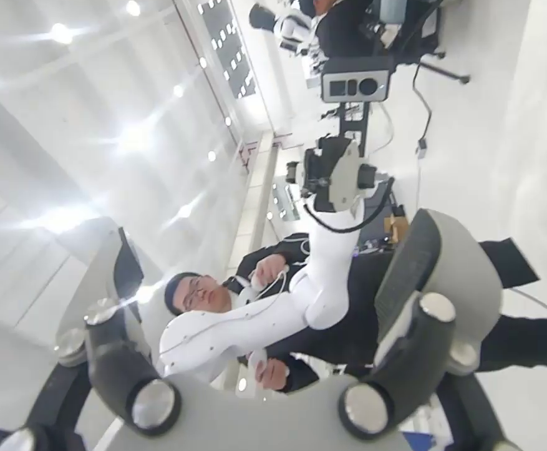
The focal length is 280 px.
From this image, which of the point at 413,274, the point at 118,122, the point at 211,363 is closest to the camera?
the point at 413,274

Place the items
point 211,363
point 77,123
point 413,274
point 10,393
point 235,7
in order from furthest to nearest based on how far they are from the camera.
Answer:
point 235,7 → point 77,123 → point 10,393 → point 211,363 → point 413,274

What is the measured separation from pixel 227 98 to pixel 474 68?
6.072 m

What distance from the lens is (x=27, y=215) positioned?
3574mm

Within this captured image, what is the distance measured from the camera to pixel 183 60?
575.6cm

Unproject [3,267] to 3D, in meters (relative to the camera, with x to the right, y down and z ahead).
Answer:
(-3.383, 0.510, 3.372)

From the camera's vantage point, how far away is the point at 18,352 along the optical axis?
11.401 ft

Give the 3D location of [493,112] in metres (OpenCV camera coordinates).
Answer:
(1.324, -0.692, 1.709)

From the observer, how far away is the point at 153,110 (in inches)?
200.99

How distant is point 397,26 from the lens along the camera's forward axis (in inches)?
69.89

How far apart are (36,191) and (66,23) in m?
2.552

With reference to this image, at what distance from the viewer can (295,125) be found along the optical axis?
6866mm

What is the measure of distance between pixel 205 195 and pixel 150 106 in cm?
211.5

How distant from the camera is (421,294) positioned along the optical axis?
77mm

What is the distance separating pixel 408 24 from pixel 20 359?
210.48 inches

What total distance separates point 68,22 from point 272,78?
3.935 meters

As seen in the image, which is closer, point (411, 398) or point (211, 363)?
point (411, 398)

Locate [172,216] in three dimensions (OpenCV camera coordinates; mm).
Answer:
(-2005, -192, 5392)

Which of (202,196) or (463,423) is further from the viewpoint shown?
(202,196)

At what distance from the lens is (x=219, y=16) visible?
5.882 metres

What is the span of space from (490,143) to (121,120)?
5017mm

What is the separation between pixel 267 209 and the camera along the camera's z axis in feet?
22.270
